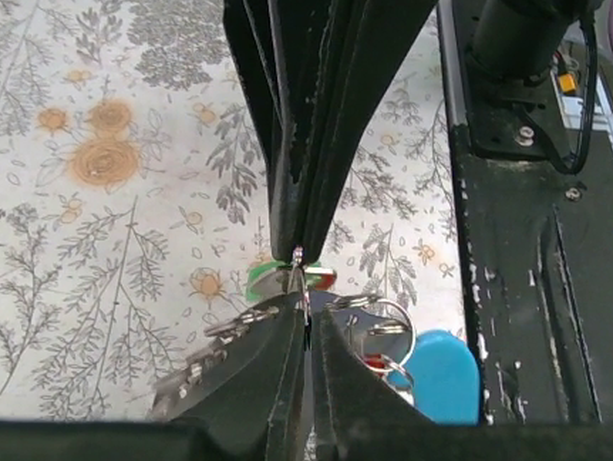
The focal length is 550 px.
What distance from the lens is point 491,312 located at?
1.052ft

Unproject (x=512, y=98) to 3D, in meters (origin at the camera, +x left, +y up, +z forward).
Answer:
(-0.154, 0.098, 0.412)

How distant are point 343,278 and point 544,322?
0.395ft

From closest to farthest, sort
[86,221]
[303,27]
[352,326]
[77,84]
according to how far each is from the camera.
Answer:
[303,27]
[352,326]
[86,221]
[77,84]

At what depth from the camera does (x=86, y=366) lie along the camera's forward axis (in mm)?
289

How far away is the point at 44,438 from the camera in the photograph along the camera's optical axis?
33 millimetres

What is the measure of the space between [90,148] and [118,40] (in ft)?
0.370

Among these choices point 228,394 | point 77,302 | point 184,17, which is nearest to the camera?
point 228,394

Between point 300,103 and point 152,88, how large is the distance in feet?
1.027

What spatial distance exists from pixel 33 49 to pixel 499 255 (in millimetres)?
372

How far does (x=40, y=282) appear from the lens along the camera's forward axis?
315 millimetres

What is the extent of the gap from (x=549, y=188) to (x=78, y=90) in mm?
339

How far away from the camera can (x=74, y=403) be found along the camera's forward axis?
0.911 feet

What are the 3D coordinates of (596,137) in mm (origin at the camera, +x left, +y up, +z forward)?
(-215, 69, 404)

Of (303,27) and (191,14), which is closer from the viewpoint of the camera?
(303,27)

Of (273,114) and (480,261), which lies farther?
(480,261)

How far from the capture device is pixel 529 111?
16.18 inches

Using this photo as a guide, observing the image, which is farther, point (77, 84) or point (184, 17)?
point (184, 17)

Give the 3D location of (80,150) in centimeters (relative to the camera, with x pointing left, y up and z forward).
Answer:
(15.0, 5.3, 37.2)

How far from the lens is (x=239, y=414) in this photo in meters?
0.079

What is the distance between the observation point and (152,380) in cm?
28.7

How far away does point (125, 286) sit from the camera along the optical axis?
1.040ft

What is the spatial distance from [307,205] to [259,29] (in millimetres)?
47
